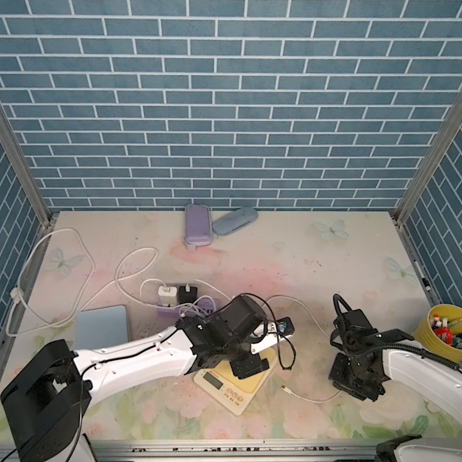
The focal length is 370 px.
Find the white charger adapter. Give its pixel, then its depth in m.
(168, 295), 0.939 m
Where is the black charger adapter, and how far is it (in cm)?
(185, 297), 95.0 cm
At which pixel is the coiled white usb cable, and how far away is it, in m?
(165, 286), 0.925 m
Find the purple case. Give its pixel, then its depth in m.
(198, 225), 1.176 m
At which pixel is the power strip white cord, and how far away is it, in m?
(84, 300), 1.017 m
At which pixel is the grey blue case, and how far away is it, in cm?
(240, 218), 119.8 cm
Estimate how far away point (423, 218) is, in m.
1.170
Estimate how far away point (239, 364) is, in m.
0.738
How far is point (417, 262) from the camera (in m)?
1.178
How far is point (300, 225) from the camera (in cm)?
121.7
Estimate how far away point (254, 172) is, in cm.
113.8
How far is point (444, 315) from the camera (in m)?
0.861
